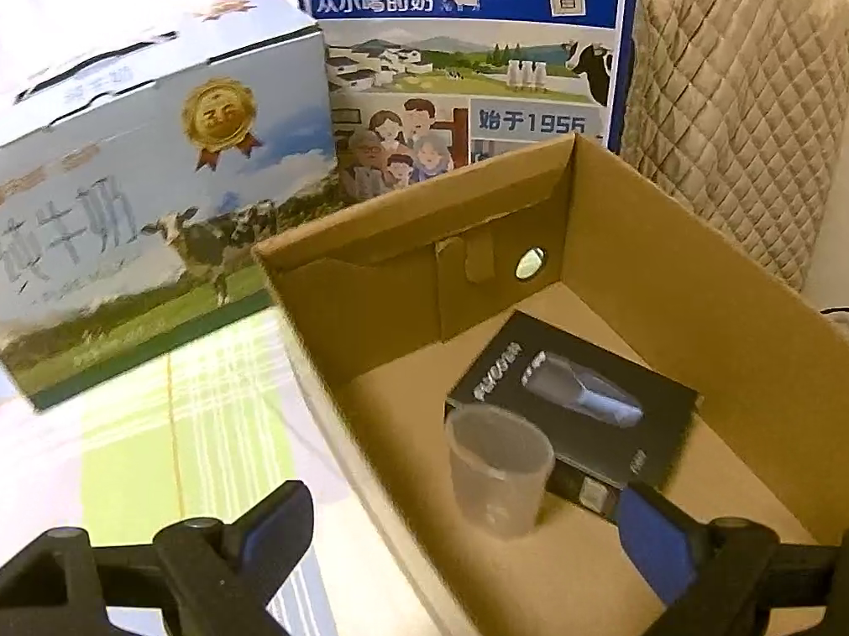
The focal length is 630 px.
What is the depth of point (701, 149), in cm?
59.4
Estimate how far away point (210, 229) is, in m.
0.381
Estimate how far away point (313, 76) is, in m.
0.352
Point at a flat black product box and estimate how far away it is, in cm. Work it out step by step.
Position in the image: (583, 415)
Edge pixels: (467, 369), (677, 466)
Span in pixels = √((677 − 467)² + (466 − 369)²) = 231 px
Actual span ≈ 12.8 cm
Depth = focal length × actual span / span in pixels = 630 × 12.8 / 231 = 34.9 cm
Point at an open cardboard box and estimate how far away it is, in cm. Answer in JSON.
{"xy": [780, 310], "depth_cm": 29.1}
